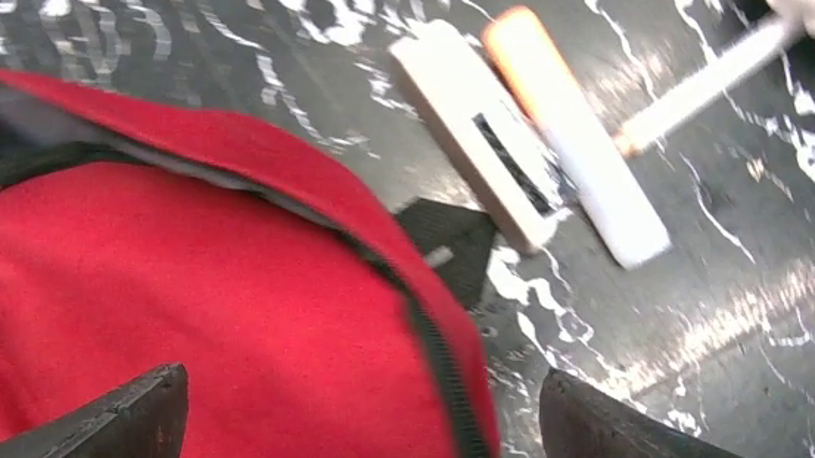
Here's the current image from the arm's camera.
(1) I need to center on the bag near x=89, y=236. Shift left or right?
Solution: left
(2) In the direction the gripper is pointing, how far off is the bag near x=89, y=236? (Unit: inches) Just the number.
Solution: 3.4
